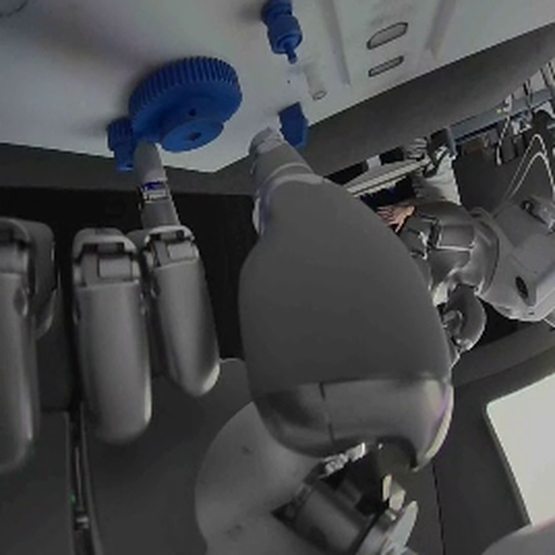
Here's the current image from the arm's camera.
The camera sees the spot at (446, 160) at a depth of 120 cm.
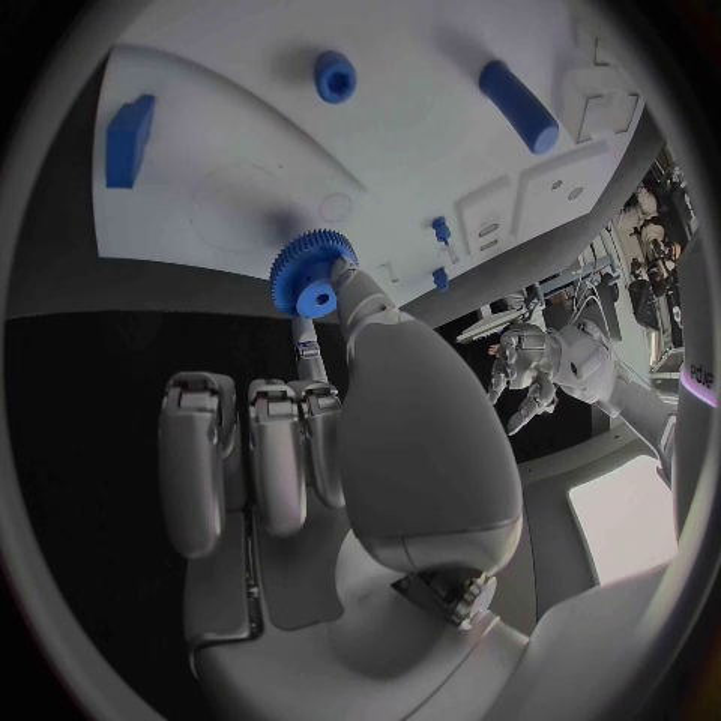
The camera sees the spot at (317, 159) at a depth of 9 cm.
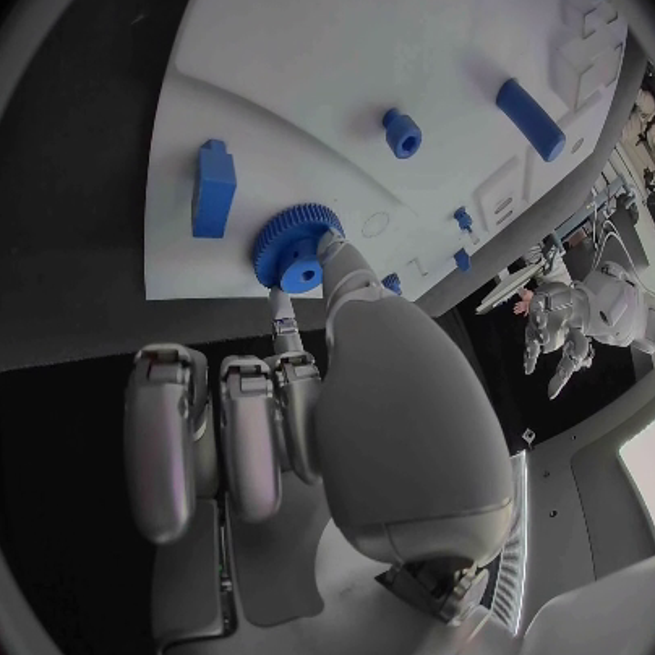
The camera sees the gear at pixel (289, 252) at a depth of 12 cm.
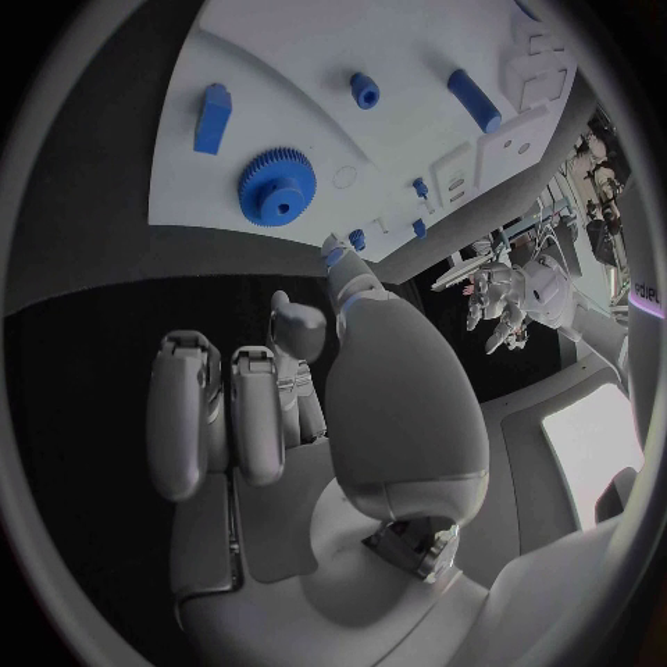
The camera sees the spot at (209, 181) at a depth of 10 cm.
